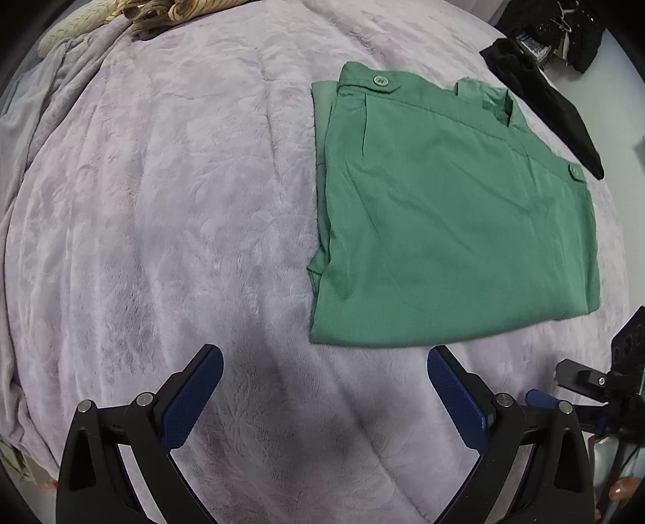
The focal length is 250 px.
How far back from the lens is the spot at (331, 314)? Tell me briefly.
It's roughly 179 mm from the lens.
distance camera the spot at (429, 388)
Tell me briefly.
Depth: 183 mm.
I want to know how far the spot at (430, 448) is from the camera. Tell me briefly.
Looks like 169 mm.
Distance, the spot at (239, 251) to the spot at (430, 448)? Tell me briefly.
Roughly 239 mm in a straight line.
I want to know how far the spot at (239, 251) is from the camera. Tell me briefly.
Roughly 187 mm from the viewpoint.
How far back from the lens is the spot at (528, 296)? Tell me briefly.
Depth: 203 mm.
